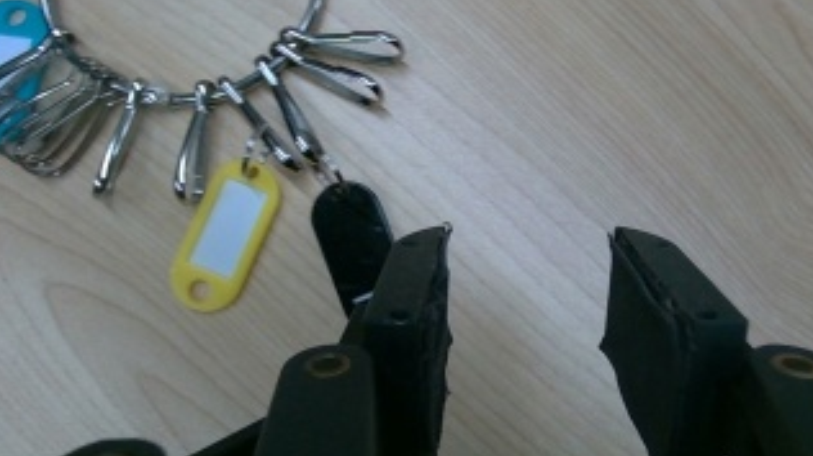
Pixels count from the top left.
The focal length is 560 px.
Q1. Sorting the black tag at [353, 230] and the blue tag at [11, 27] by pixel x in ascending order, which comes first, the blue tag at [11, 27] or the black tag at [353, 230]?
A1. the blue tag

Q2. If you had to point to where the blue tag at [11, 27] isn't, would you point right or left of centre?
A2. right

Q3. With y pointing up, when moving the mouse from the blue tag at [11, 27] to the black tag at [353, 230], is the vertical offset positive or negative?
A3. negative

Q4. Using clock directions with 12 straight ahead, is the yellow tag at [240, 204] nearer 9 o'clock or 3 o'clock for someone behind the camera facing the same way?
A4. 9 o'clock

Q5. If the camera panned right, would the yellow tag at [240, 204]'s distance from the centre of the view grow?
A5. yes

